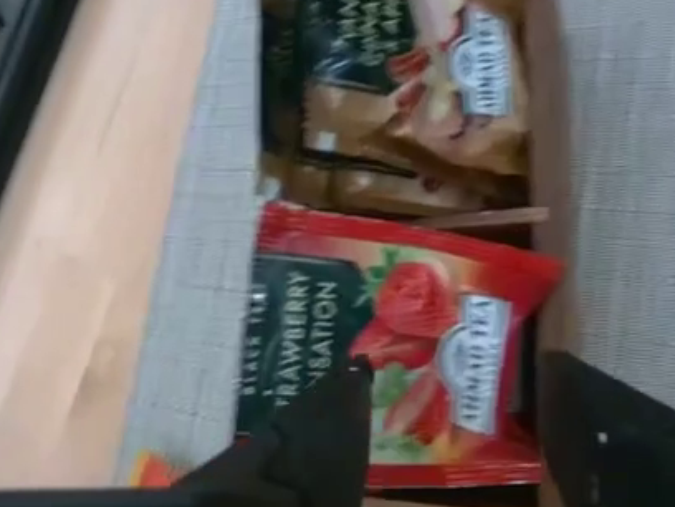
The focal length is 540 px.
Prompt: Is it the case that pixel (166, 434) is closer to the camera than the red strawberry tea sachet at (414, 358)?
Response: no

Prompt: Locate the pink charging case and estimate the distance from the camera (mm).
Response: not in the image

